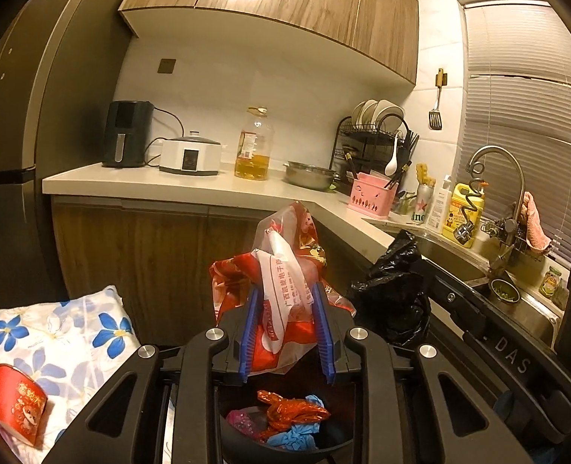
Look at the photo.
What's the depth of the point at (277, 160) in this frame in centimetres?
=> 124.2cm
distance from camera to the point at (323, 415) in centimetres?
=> 31.0cm
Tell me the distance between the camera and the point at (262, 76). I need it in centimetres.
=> 104.2cm
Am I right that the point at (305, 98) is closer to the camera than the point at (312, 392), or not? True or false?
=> false
